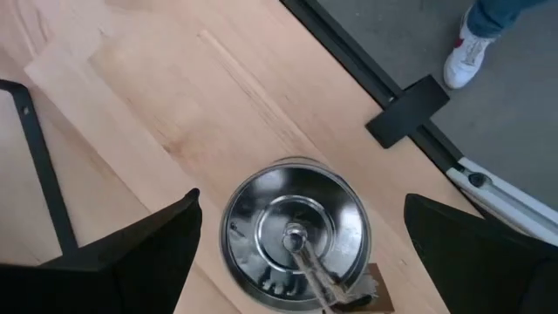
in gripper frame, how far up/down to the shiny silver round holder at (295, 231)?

down by 0.026 meters

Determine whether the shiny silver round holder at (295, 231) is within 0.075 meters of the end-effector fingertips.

yep

